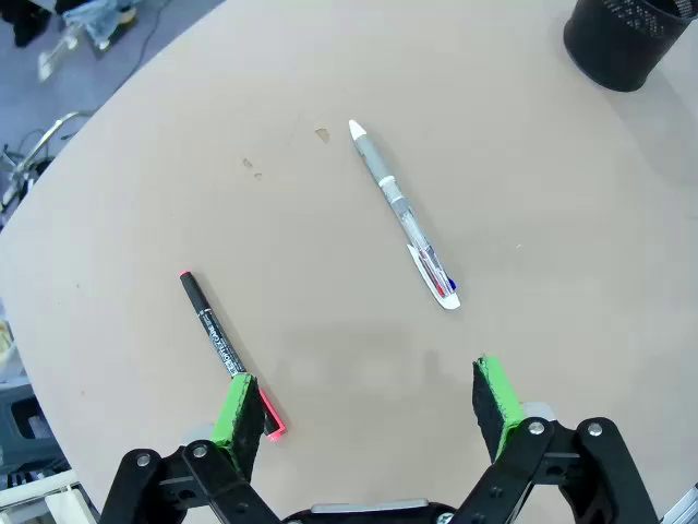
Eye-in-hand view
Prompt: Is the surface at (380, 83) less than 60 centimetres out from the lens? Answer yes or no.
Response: Yes.

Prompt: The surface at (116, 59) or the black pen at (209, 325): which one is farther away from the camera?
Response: surface at (116, 59)

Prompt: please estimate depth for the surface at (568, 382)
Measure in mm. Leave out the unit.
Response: 221

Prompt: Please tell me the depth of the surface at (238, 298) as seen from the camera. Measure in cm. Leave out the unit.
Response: 26.6

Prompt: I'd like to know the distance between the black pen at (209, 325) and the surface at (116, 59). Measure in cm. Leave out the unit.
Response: 185.8

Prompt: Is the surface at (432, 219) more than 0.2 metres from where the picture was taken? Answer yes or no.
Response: Yes.

